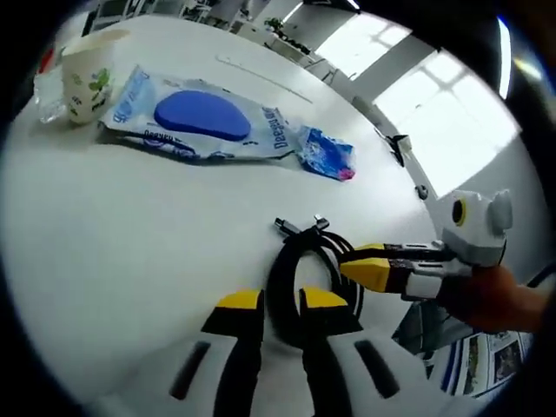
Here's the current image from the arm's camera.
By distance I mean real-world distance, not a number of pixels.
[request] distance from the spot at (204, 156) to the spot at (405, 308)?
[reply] 39.6 cm.
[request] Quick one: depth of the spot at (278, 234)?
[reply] 16.3 cm.
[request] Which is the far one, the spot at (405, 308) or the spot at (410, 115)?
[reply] The spot at (410, 115).
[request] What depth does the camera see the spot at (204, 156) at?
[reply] 14.2 cm.
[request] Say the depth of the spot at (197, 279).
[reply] 10.4 cm.
